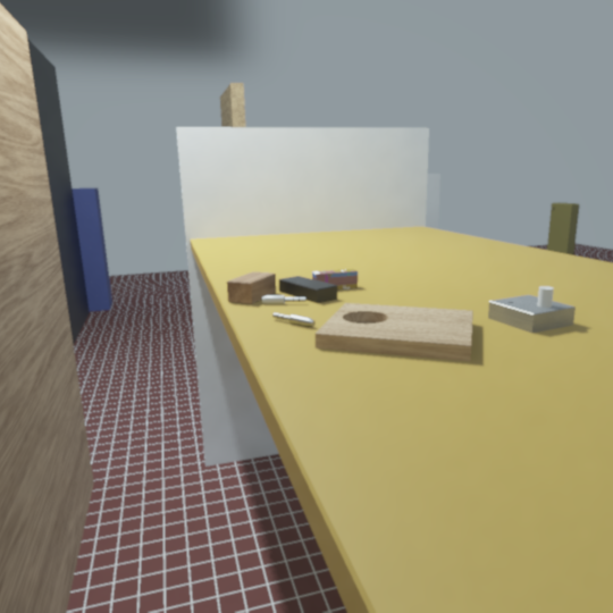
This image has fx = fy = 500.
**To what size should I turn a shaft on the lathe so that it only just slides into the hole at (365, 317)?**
Approx. 2.0 inches

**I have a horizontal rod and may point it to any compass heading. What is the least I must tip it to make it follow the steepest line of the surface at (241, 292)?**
Approx. 90 deg

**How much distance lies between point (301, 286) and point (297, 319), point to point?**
Approx. 5.2 inches

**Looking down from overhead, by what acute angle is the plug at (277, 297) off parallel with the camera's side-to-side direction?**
Approx. 4 deg

